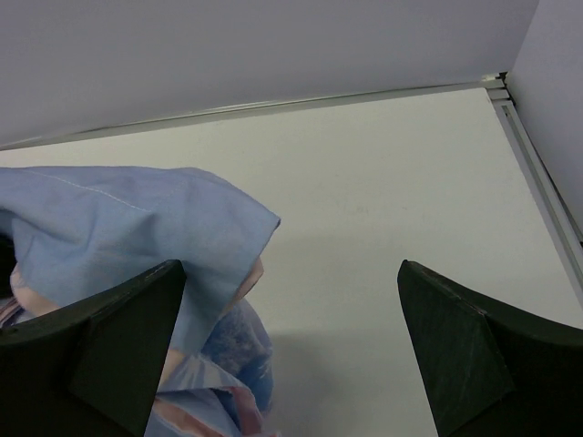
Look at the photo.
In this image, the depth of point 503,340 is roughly 7.4 cm.
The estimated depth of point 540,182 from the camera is 51.8 cm.
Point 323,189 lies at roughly 56.5 cm from the camera.
